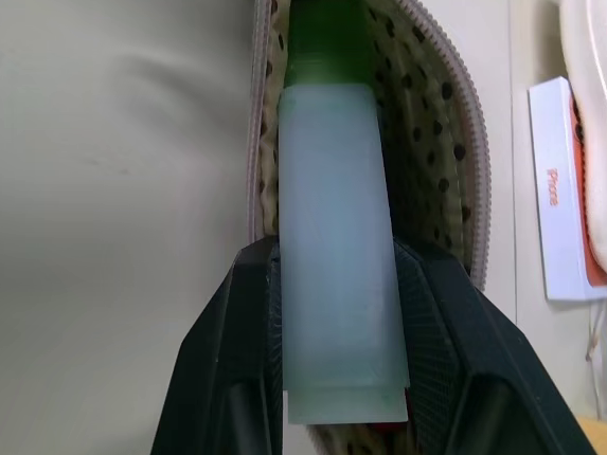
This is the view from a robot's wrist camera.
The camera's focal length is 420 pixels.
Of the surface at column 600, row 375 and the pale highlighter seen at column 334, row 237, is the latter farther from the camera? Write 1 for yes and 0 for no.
0
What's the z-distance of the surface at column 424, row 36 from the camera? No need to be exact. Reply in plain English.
Looks like 9 cm.
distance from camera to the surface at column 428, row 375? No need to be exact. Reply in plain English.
7 cm from the camera.
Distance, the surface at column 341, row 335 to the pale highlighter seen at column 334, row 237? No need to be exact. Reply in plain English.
Somewhere around 2 cm.
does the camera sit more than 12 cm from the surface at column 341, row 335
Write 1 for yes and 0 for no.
0
